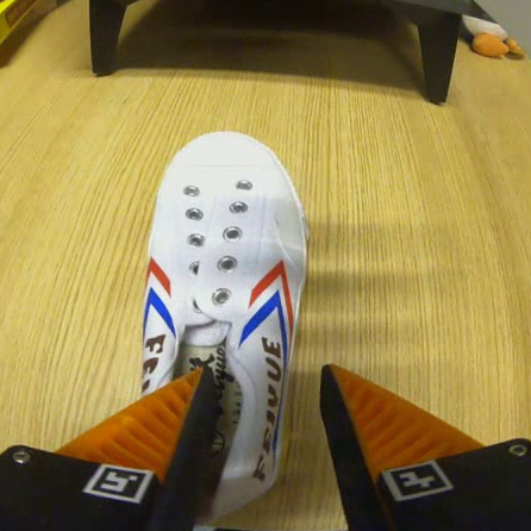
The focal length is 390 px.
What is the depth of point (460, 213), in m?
0.230
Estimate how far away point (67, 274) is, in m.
0.200
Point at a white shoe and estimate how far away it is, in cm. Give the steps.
Pixel: (226, 274)
Edge pixels: (143, 319), (293, 332)
Span in the image = √((293 − 143)² + (332 − 319)²) = 151 px
Actual span ≈ 6.0 cm
Distance from the camera = focal length × actual span ÷ span in the image = 390 × 6.0 ÷ 151 = 15.5 cm
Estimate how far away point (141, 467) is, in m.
0.077
